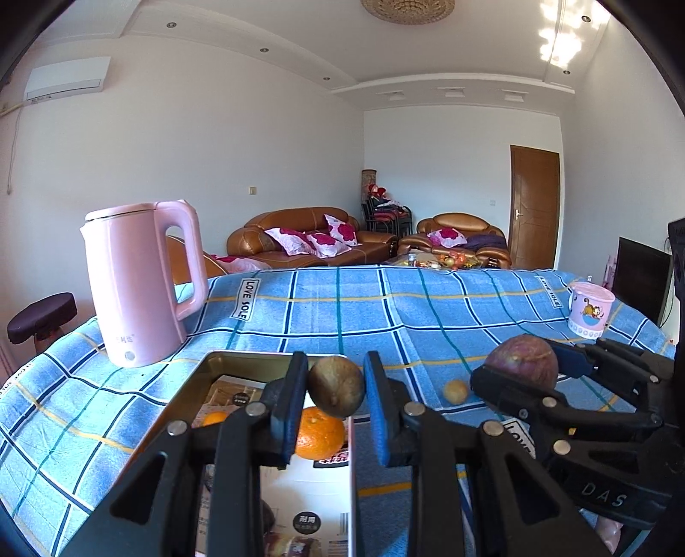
* **the point at column 183, row 128 depth value:** 1.74 metres
* **the point at column 395, row 255 vs the point at column 401, row 414 closest:** The point at column 401, row 414
* **farther one between the point at column 401, row 233 and the point at column 132, row 262:** The point at column 401, row 233
* **depth to the point at column 274, row 150:** 2.70 metres
* **estimated depth of the point at column 459, row 164:** 3.52 metres
